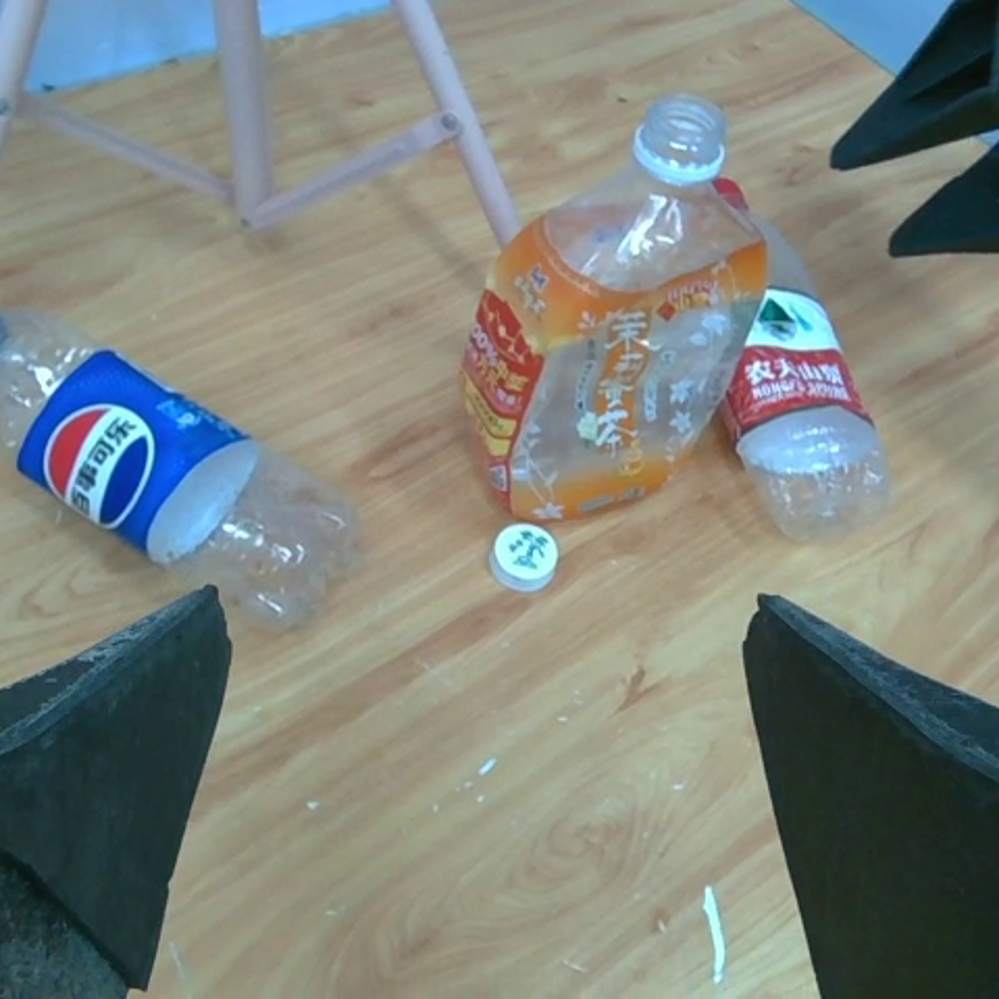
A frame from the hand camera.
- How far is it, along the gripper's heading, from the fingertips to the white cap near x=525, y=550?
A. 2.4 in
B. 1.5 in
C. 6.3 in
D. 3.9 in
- C
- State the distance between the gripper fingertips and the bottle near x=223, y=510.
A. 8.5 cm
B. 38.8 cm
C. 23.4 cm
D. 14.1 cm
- C
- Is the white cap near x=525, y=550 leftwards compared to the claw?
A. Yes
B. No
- B
